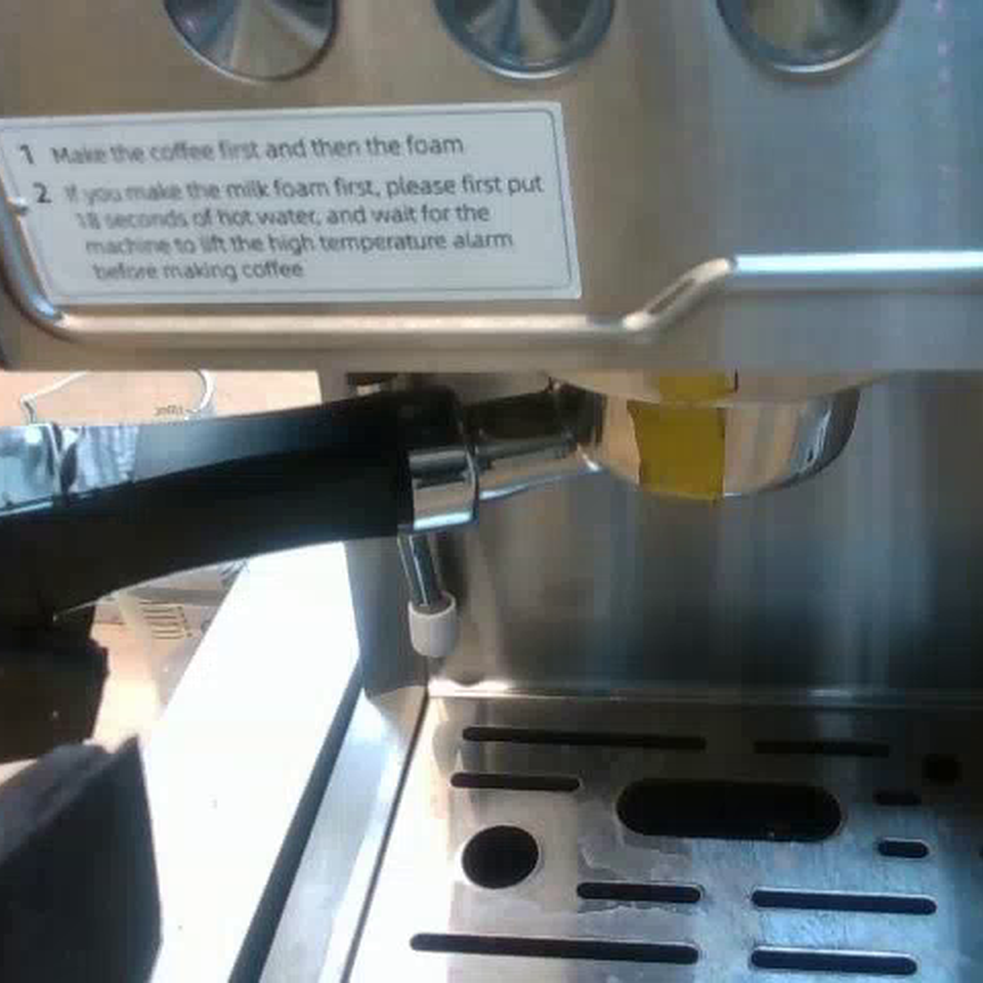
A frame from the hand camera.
I need the width of the instruction label.
[A] 0.054m
[B] 0.116m
[C] 0.251m
[D] 0.025m
=> [D] 0.025m
How long is the instruction label in reality?
[A] 0.033m
[B] 0.068m
=> [B] 0.068m
What is the distance between the handle near (224, 500) and the steam wand near (426, 594), measured point to point?
[A] 0.174m
[B] 0.248m
[C] 0.122m
=> [C] 0.122m
